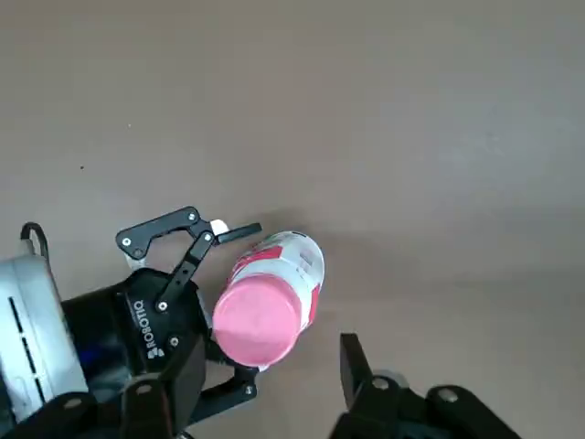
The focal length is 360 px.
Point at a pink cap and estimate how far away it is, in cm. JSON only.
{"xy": [257, 315], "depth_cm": 15.8}
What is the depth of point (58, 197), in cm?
37.2
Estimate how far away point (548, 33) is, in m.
0.333
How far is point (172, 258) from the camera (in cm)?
36.4
